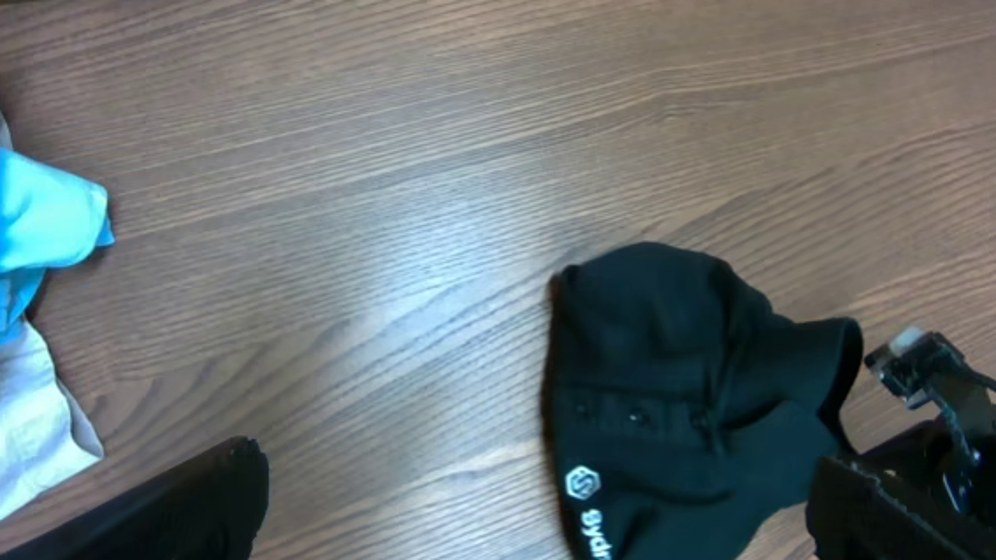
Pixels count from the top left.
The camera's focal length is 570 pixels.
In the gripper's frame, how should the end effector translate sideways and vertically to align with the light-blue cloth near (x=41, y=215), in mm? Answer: left by 267 millimeters / down by 35 millimeters
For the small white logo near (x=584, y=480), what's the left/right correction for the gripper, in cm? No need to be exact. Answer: right by 3 centimeters
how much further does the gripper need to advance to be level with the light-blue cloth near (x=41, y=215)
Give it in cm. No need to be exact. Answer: 21 centimeters
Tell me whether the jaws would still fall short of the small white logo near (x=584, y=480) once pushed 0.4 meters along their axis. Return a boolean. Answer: false
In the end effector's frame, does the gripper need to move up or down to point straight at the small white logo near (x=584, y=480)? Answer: down
